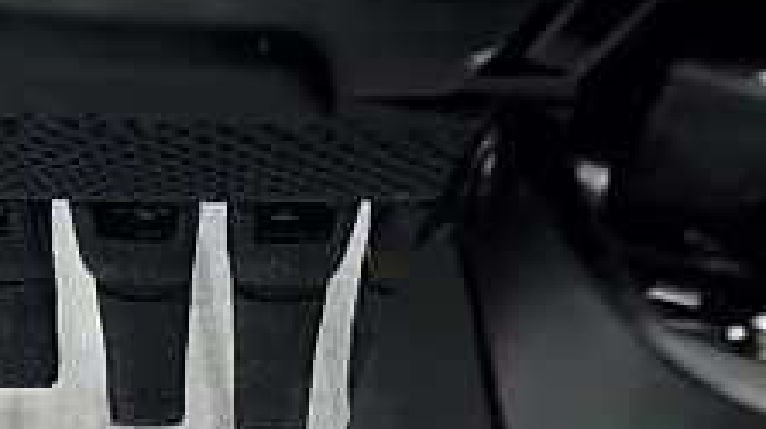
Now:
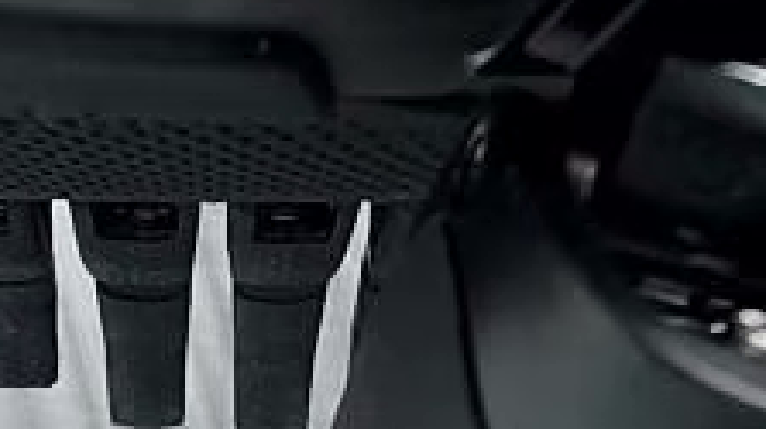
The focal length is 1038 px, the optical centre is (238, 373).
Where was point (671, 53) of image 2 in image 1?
on the gripper
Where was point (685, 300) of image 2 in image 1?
on the gripper
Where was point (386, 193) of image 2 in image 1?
on the gripper
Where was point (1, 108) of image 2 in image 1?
on the gripper
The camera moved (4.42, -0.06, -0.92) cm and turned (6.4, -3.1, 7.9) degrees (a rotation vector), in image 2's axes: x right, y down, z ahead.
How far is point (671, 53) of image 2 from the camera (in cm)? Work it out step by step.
In image 1: it moves with the camera, so can't triangulate
Depth ≈ 6.3 cm
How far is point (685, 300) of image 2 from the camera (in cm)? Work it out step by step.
In image 1: it moves with the camera, so can't triangulate
Depth ≈ 6.6 cm
